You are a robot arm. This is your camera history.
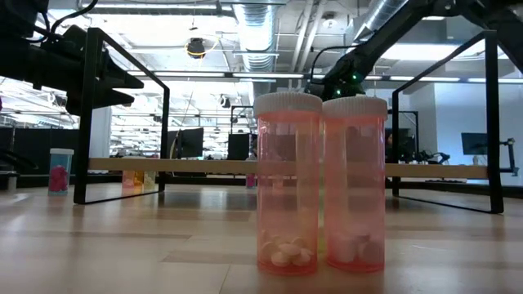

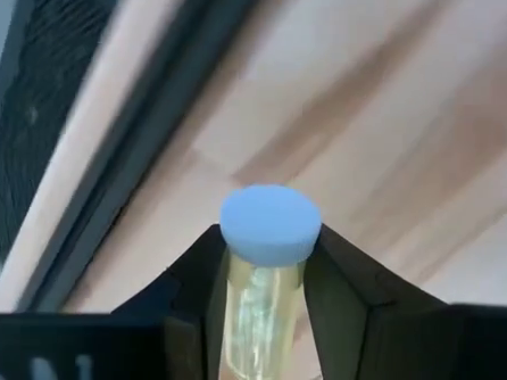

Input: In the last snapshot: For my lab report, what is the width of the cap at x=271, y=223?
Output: approx. 0.025m
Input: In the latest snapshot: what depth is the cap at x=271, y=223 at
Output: approx. 0.093m
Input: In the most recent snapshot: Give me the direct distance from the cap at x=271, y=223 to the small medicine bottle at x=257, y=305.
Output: approx. 0.024m
